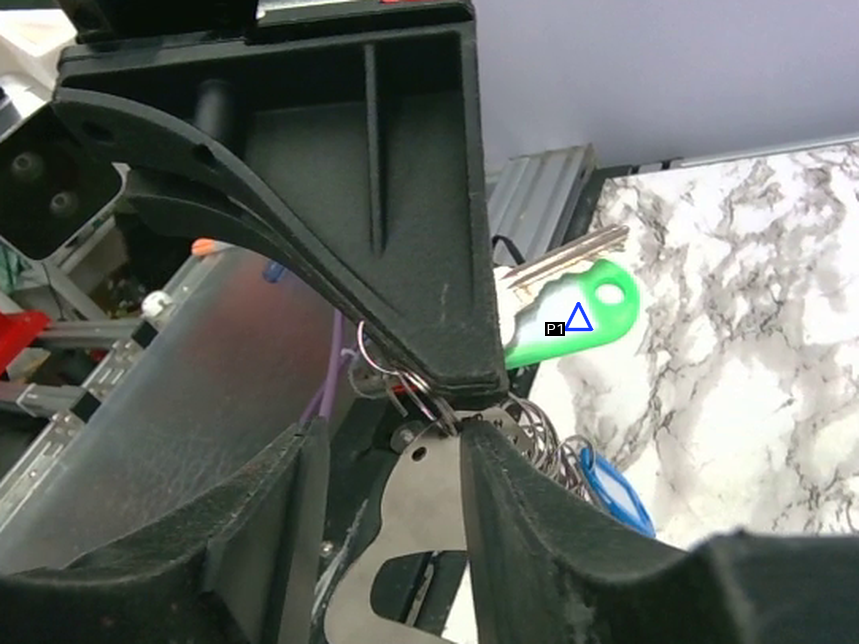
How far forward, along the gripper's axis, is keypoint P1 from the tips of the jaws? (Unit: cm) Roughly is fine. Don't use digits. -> One centimetre
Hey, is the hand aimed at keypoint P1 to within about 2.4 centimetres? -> No
